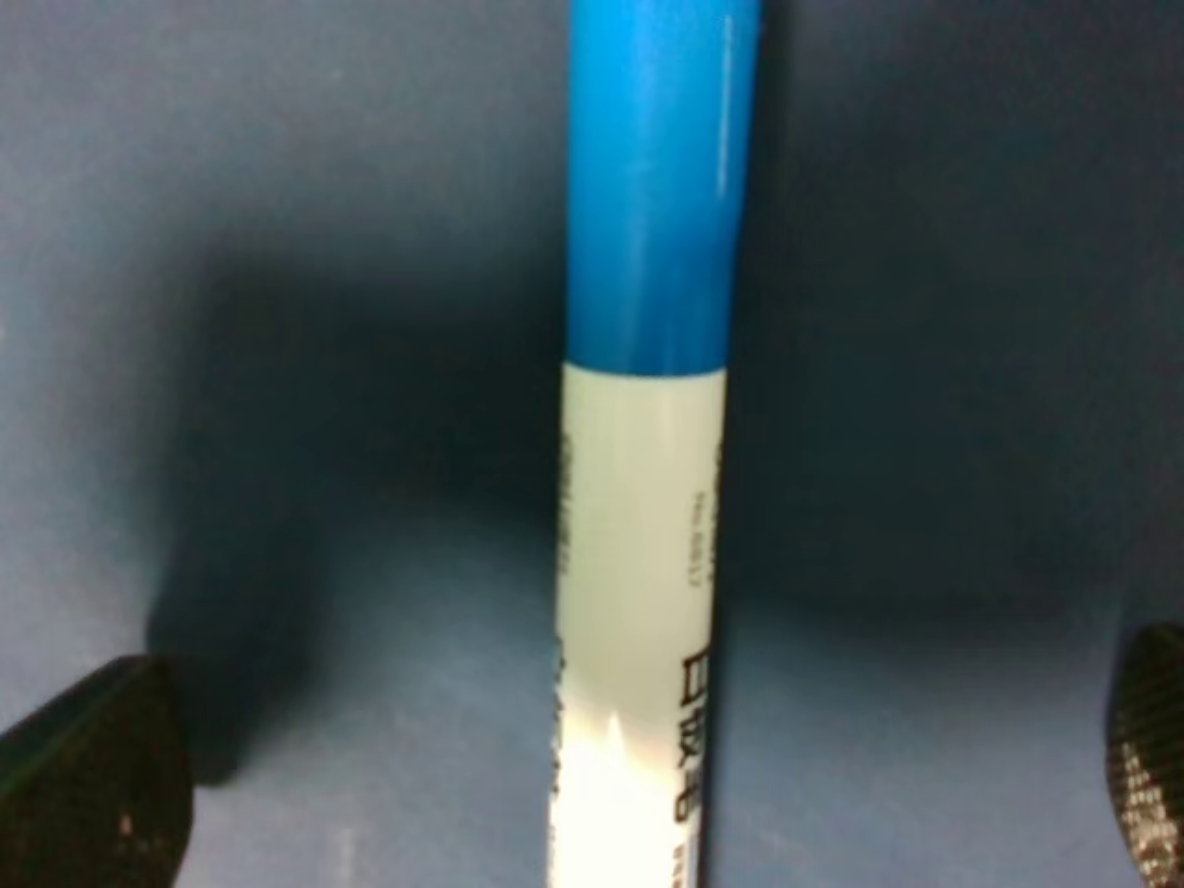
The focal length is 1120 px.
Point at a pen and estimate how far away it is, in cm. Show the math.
Position in the image: (641, 465)
Edge pixels: (562, 441), (722, 445)
Size in pixels = sqrt((722 - 562)^2 + (445 - 441)^2) = 160 px
True size ≈ 1.6 cm
Distance from the camera = focal length * true size / size in pixels = 1120 * 1.6 / 160 = 11.2 cm
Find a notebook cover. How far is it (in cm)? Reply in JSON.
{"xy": [278, 222], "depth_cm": 11.6}
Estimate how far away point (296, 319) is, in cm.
11.8
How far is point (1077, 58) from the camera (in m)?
0.110
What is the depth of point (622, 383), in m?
0.103
